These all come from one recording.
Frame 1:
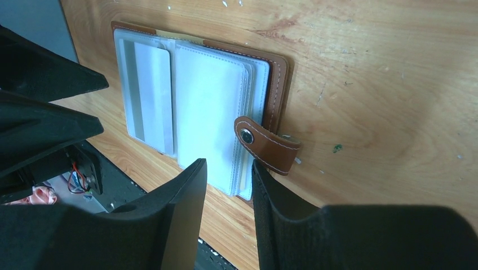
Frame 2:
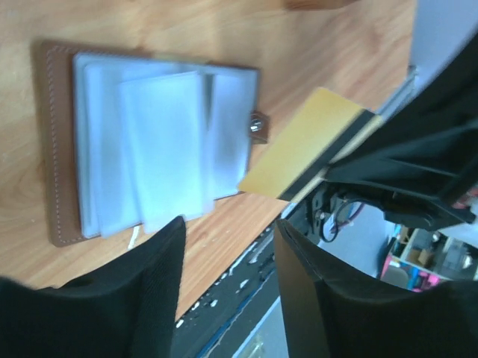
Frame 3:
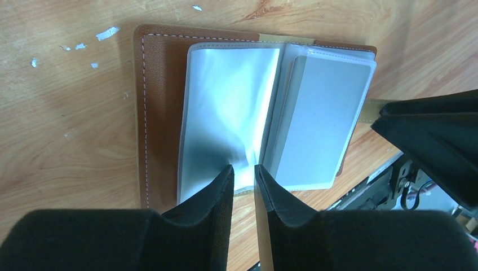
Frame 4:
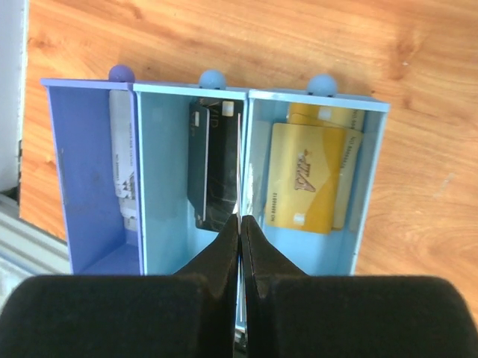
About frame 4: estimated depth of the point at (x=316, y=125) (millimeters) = 240
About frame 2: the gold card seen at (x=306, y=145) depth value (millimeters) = 197
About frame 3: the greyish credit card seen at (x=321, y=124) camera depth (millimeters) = 155
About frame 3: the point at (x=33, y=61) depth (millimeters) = 84
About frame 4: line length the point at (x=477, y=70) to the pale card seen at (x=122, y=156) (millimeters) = 284
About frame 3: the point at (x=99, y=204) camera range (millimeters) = 119
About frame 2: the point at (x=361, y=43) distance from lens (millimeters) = 392
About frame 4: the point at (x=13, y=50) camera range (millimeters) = 365
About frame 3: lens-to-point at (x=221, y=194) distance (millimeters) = 95
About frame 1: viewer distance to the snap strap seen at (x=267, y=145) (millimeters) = 128
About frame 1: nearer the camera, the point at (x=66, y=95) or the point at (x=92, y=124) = point at (x=92, y=124)
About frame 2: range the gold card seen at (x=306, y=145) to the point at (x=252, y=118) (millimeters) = 65
